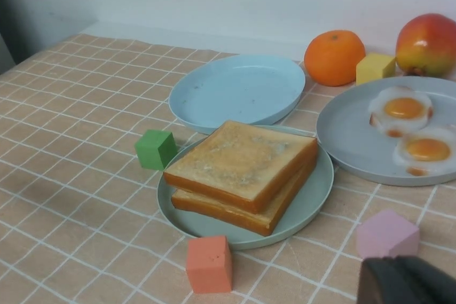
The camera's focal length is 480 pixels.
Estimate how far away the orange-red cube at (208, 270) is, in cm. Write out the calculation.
True span ≈ 4.8 cm
Edges: (207, 237), (210, 293)
Apparent span = √((210 − 207)² + (293 − 237)²) = 56 px
Distance = focal length × true span / apparent span = 480 × 4.8 / 56 = 41.1 cm
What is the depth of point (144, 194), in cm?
55.3
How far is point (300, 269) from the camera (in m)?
0.427
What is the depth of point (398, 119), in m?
0.547
